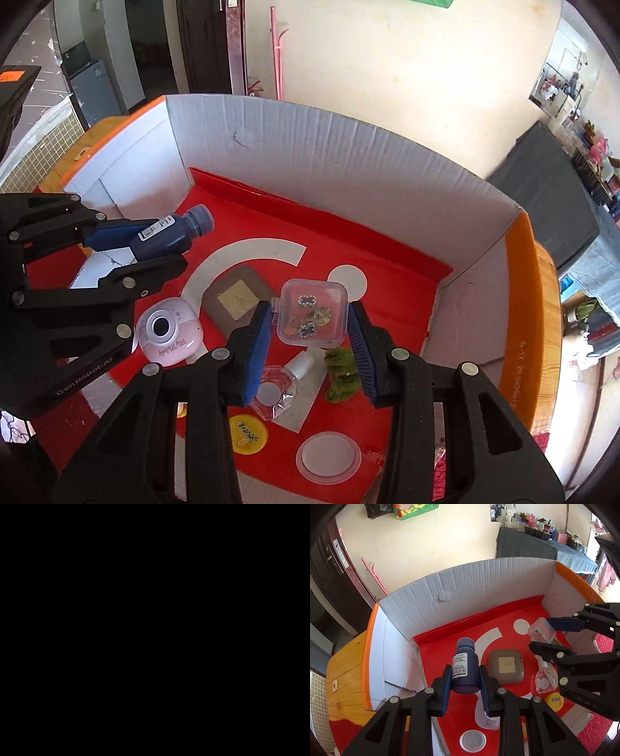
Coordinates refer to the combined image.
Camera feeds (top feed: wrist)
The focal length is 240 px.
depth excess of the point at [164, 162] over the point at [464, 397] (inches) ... 4.7
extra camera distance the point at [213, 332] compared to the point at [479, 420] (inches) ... 4.2
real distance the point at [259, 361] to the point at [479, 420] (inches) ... 3.0
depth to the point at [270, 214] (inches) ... 7.7
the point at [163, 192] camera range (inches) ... 7.2
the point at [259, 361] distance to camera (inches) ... 3.2
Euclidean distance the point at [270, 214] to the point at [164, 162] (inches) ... 4.2
